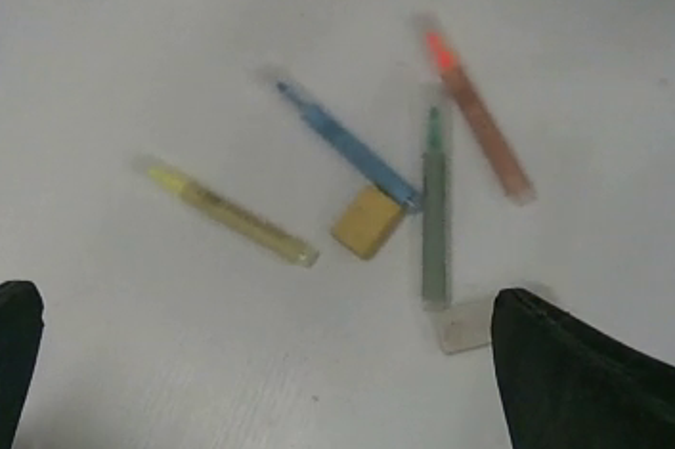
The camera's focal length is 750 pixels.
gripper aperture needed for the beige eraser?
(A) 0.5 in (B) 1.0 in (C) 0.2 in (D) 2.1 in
B
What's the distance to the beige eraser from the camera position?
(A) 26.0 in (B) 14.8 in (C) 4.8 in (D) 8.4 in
B
